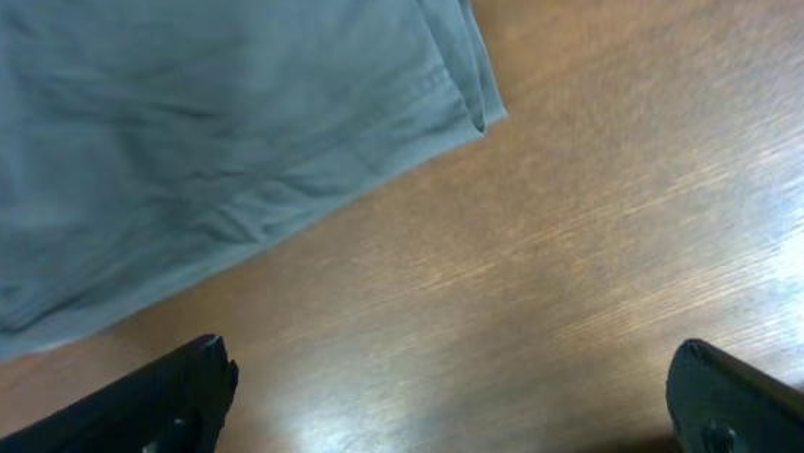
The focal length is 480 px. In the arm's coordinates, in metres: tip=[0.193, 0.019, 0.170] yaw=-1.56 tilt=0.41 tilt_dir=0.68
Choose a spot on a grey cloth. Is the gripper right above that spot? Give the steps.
Grey cloth: pixel (238, 67)
Spot straight below the gripper: (533, 215)
Gap right in the image ≈ -0.180 m
Gap up in the image ≈ 0.085 m
Image right, in the arm's axes = (cos(yaw), sin(yaw)) = (cos(-1.56), sin(-1.56)) = (0.011, -1.000)
Image up, in the arm's axes = (-sin(yaw), cos(yaw)) = (1.000, 0.011)
Move = gap right · image right + gap up · image up = -0.180 · (0.011, -1.000) + 0.085 · (1.000, 0.011) = (0.083, 0.181) m
Goal = tip + move = (0.193, 0.019) + (0.083, 0.181) = (0.276, 0.200) m
Distance to move = √(0.083² + 0.181²) = 0.199 m
Lined up (within 0.02 m)? 0.199 ≥ 0.02, so no
